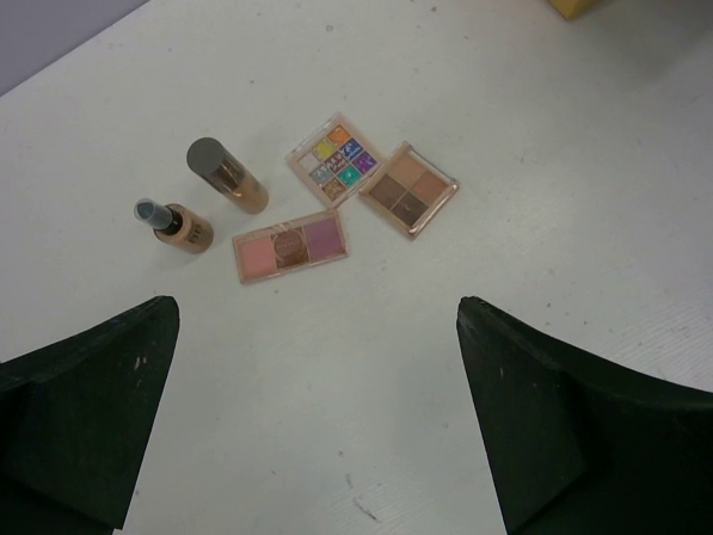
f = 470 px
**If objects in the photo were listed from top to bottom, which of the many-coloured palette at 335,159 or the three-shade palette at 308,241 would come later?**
the three-shade palette

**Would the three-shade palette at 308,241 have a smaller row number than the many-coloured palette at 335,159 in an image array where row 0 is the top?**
no

